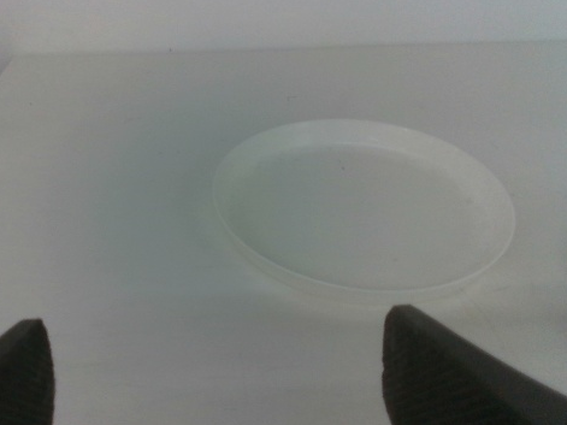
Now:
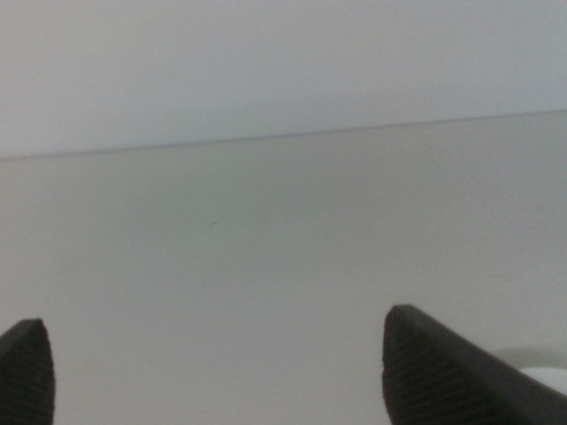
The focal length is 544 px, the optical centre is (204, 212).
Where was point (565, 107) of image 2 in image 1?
out of view
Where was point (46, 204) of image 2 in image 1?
[114, 80]
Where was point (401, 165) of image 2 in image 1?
[498, 64]
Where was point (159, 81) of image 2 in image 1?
out of view
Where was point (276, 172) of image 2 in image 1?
[357, 66]
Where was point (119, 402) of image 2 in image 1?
[177, 206]
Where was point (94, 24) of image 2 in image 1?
out of view
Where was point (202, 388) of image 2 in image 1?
[274, 199]
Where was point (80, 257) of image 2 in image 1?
[144, 111]
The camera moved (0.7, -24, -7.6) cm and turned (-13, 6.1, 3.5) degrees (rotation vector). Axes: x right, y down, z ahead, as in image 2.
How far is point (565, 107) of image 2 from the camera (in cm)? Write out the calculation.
Same point in image 1: out of view, so can't triangulate
Depth ≈ 66.7 cm
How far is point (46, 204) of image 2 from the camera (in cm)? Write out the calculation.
Same point in image 1: (114, 80)
Lens distortion: small
With the camera's turn undone = (114, 80) rotated by (13, -6.1, -3.5) degrees = (29, -58)
Shift in y = -58 − 204 = -262 px
Pixels from centre = -58 − 212 = -270 px
Depth = (focal length × move down − pixels from centre × move ahead) / shift = (544 × (-24) − (-270) × (-7.6)) / (-262) = (-13056 − 2052) / (-262) = -15108 / (-262) = 57.7 cm
